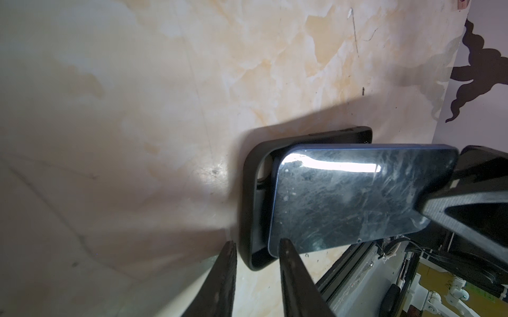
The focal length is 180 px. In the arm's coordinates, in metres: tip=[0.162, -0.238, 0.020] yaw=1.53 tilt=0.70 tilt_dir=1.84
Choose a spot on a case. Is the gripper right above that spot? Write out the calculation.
Case: pixel (252, 209)
Going straight down, the gripper lands at: (250, 248)
Offset right in the picture: about 0.002 m
Offset up in the picture: about 0.022 m
Picture right, in the arm's axes = (cos(yaw), sin(yaw)) = (cos(1.53), sin(1.53)) = (0.041, 0.999)
Picture up, in the arm's axes = (-sin(yaw), cos(yaw)) = (-0.999, 0.041)
Move = offset right * picture right + offset up * picture up = 0.002 * (0.041, 0.999) + 0.022 * (-0.999, 0.041) = (-0.022, 0.003) m
Goal = tip + move = (0.162, -0.238) + (-0.022, 0.003) = (0.140, -0.235) m
Length of the move = sqrt((-0.022)^2 + 0.003^2) = 0.022 m
Lined up (within 0.02 m)? 0.022 >= 0.02, so no
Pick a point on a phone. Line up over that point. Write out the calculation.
Phone: pixel (349, 200)
Going straight down, the gripper lands at: (250, 248)
Offset right in the picture: about 0.063 m
Offset up in the picture: about 0.016 m
Picture right, in the arm's axes = (cos(yaw), sin(yaw)) = (cos(1.53), sin(1.53)) = (0.041, 0.999)
Picture up, in the arm's axes = (-sin(yaw), cos(yaw)) = (-0.999, 0.041)
Move = offset right * picture right + offset up * picture up = 0.063 * (0.041, 0.999) + 0.016 * (-0.999, 0.041) = (-0.013, 0.064) m
Goal = tip + move = (0.162, -0.238) + (-0.013, 0.064) = (0.149, -0.174) m
Length of the move = sqrt((-0.013)^2 + 0.064^2) = 0.065 m
Lined up already (within 0.02 m)? 0.065 >= 0.02, so no
